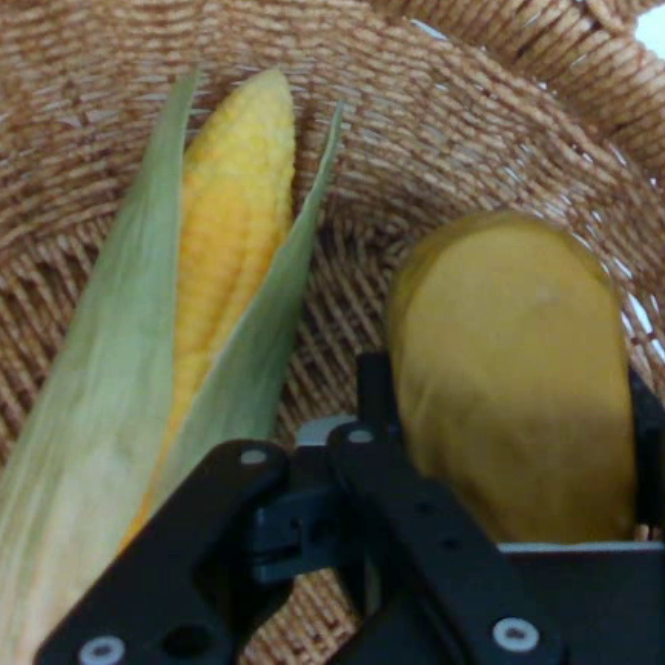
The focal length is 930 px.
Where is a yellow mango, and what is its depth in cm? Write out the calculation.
Location: (509, 375)
Edges: (396, 392), (626, 369)
Apparent size = √((626 - 396)² + (392 - 369)²) = 231 px
Actual size ≈ 4.0 cm
Depth = focal length × actual size / apparent size = 930 × 4.0 / 231 = 16.1 cm
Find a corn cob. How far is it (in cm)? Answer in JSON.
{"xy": [223, 220], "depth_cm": 19.8}
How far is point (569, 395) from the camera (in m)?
0.157
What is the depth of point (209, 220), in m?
0.198
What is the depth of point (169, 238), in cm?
19.2
